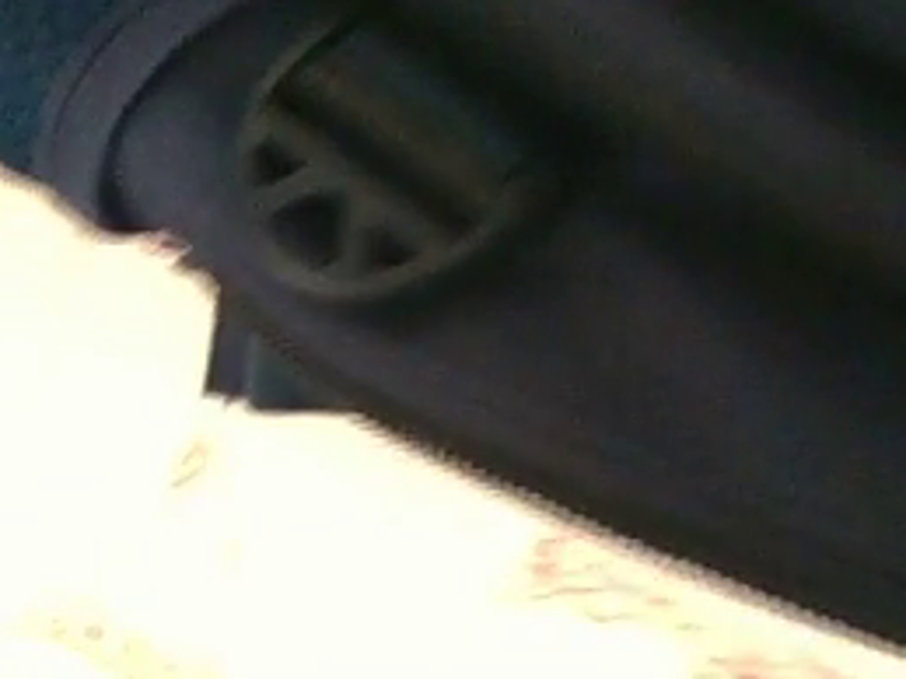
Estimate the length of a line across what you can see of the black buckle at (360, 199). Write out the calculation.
True size ≈ 2.8 cm
Edges: (293, 284), (454, 81)
Size in the image = sqrt((454 - 293)^2 + (284 - 81)^2) = 259 px
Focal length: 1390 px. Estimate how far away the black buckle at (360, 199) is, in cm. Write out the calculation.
Depth = focal length * true size / size in the image = 1390 * 2.8 / 259 = 15.0 cm
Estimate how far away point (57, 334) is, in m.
0.31
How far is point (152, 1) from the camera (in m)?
0.15
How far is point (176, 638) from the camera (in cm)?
28.8
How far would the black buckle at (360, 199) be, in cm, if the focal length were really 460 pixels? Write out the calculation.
Depth = focal length * true size / size in the image = 460 * 2.8 / 259 = 5.0 cm
